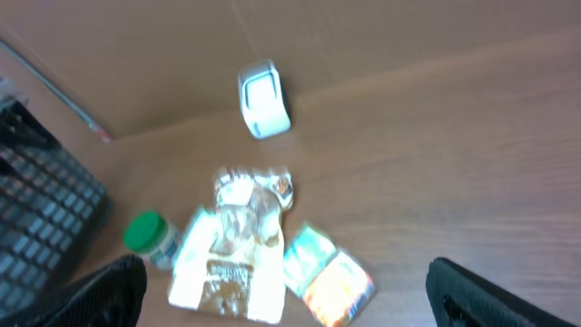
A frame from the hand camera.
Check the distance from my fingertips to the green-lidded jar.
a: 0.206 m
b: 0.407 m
b
